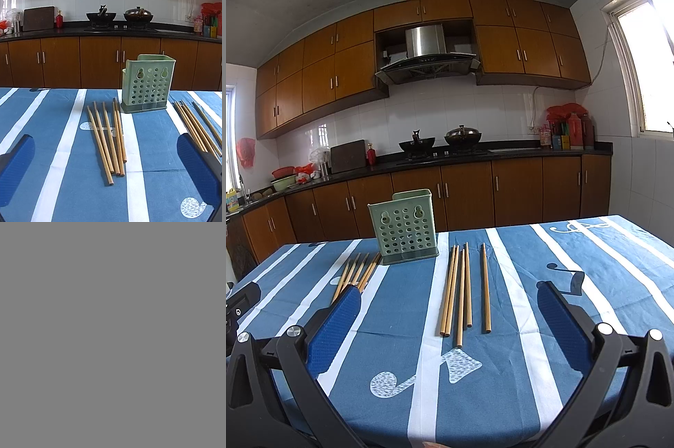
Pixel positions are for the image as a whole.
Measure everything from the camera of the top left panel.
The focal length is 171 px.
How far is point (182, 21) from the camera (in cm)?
196.6
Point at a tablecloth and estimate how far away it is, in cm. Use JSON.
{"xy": [57, 185], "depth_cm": 23.1}
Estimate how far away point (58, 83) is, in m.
1.667
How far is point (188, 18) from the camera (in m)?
1.947
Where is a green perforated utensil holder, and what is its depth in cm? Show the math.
Position in the image: (146, 85)
Edges: (147, 111), (148, 54)
Size in pixels = sqrt((148 - 147)^2 + (111 - 54)^2) = 57 px
Actual size ≈ 15.6 cm
Distance = focal length * actual size / size in pixels = 171 * 15.6 / 57 = 46.8 cm
